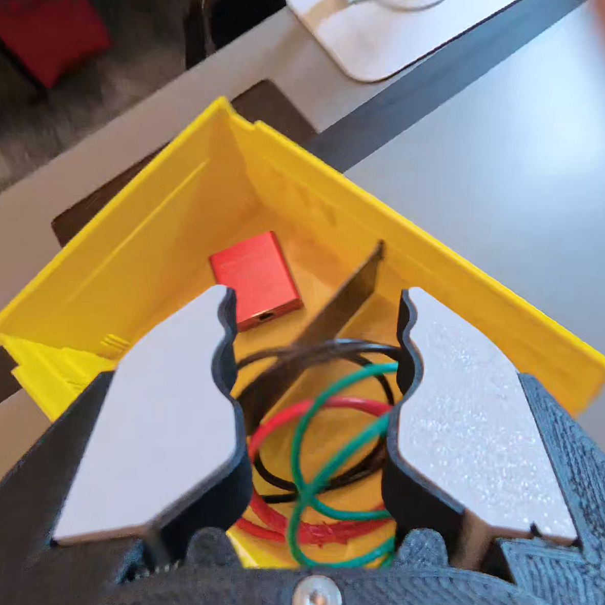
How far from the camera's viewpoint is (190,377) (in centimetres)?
9.0

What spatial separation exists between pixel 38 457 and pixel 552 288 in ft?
1.08

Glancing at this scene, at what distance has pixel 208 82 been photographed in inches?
16.86

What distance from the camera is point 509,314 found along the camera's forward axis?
0.698 ft

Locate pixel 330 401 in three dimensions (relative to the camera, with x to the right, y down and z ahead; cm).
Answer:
(1.6, 5.7, 22.8)

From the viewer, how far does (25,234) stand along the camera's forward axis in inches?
16.08

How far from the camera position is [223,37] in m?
1.41

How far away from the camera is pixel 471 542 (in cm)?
6.1

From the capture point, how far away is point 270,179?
12.29 inches

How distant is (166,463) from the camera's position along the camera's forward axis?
71mm

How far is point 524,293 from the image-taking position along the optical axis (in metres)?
0.30

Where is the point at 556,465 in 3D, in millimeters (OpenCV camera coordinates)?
(44, 28, 68)

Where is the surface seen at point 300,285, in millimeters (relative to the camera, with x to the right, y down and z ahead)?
(0, -12, 338)
